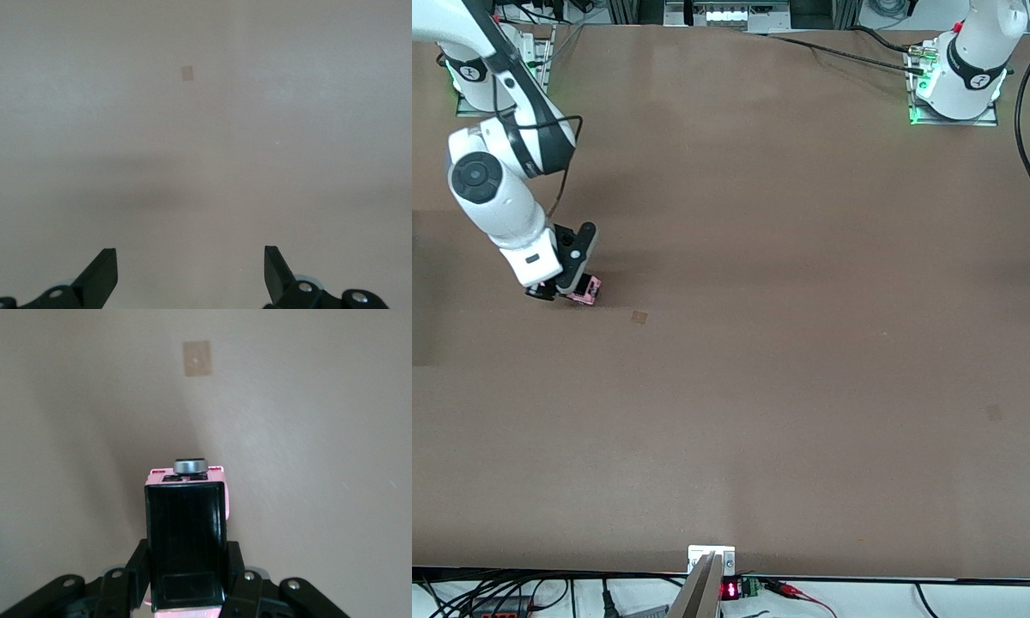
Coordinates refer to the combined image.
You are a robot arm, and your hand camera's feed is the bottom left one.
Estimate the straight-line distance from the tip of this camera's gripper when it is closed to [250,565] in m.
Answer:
0.08

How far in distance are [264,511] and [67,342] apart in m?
0.22

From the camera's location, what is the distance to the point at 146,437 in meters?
0.21

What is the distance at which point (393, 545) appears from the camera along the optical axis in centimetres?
22.1

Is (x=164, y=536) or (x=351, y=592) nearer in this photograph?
(x=164, y=536)

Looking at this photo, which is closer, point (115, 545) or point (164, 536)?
point (164, 536)

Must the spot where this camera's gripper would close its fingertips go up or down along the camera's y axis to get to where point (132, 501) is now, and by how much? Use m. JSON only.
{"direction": "up", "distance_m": 0.027}

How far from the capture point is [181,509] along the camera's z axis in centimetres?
13.6

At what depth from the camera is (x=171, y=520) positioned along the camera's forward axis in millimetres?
137

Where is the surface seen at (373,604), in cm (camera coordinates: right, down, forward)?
(15.2, 12.7, 22.5)

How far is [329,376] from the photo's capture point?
20.9cm

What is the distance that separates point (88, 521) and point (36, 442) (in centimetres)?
8.0

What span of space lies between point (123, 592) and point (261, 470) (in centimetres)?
14.7

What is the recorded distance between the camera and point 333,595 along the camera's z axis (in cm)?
22.4

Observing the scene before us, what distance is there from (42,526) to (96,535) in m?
0.05

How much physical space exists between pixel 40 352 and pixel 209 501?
0.637ft

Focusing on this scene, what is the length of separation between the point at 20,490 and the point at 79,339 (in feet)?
0.46

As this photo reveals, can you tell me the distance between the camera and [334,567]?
8.76 inches

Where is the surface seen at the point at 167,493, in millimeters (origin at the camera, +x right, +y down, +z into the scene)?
(-21, 16, 135)

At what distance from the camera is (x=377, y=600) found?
0.738 feet

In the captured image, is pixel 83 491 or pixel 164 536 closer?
pixel 164 536

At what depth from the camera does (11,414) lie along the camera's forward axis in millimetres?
210

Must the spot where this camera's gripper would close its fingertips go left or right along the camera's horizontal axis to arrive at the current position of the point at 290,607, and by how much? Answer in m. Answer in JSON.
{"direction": "right", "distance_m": 0.044}

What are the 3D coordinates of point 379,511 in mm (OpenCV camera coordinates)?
(152, 42, 219)

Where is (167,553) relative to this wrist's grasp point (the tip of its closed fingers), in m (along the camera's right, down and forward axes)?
(-0.011, -0.010, -0.026)
